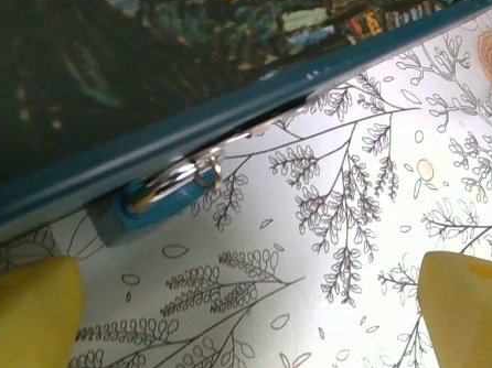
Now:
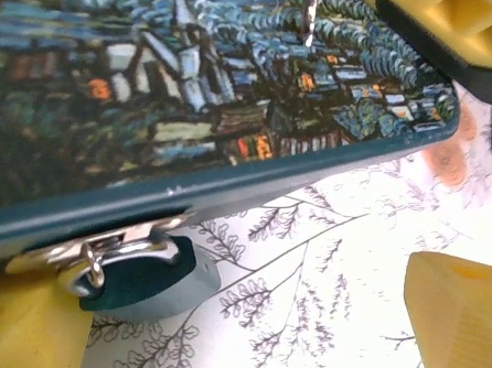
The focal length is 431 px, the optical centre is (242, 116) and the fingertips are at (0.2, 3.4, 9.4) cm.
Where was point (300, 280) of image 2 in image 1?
[347, 155]
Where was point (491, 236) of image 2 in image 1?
out of view
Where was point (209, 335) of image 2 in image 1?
[257, 185]
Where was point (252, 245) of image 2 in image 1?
[300, 116]
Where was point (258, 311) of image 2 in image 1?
[305, 174]
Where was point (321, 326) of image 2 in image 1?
[366, 198]
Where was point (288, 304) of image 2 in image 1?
[334, 173]
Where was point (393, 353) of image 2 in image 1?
[436, 235]
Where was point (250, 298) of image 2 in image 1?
[298, 161]
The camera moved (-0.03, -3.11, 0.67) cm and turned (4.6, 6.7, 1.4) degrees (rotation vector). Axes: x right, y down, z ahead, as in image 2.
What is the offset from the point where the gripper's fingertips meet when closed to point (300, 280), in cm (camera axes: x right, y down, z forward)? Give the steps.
Same point in image 1: (347, 155)
Lens distortion: small
With the camera's turn undone = (347, 155) rotated by (-4.6, -6.7, -1.4) degrees = (297, 187)
Parallax in y = 187 - 280 = -93 px
Pixels from centre = 187 - 116 = 71 px
Depth = (focal length * move down - pixels from centre * move ahead) / parallax = (431 * (-3.11) - 71 * 0.67) / (-93) = (-1340.41 - 47.57) / (-93) = -1387.98 / (-93) = 14.9 cm
Right of the camera = (x - centre x) * depth / focal length = (300 - 242) * 14.9 / 431 = 2.0 cm
Down from the camera = (y - centre y) * depth / focal length = (280 - 116) * 14.9 / 431 = 5.7 cm
From the fingertips = (right, down, depth) - fingertips = (2.0, 5.7, 14.9) - (0.2, 3.4, 9.4) = (1.8, 2.3, 5.5) cm
If I closed now, would that point be between the fingertips? no
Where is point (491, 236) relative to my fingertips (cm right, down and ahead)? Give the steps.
Same point in image 1: out of view, so can't triangulate
Depth by eye ~ 22.5 cm
Right of the camera ~ 13.2 cm
Down from the camera ~ 6.3 cm
From the fingertips = (right, down, depth) - fingertips = (13.2, 6.3, 22.5) - (0.2, 3.4, 9.4) = (13.0, 2.9, 13.1) cm
If I closed now, would that point be between the fingertips? no
